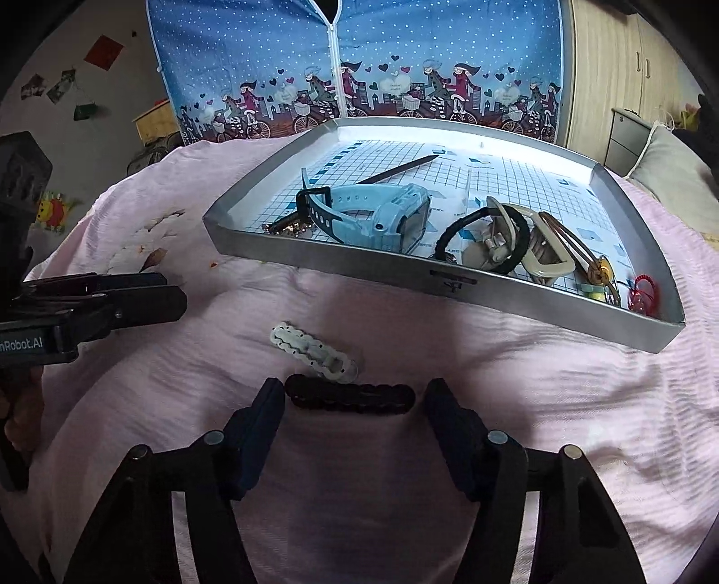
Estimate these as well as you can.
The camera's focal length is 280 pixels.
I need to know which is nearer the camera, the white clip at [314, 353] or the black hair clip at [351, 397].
The black hair clip.
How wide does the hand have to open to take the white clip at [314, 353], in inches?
Roughly 0.5in.
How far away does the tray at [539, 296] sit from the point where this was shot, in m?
Roughly 0.111m.
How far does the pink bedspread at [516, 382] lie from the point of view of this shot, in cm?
Roughly 10.5cm.
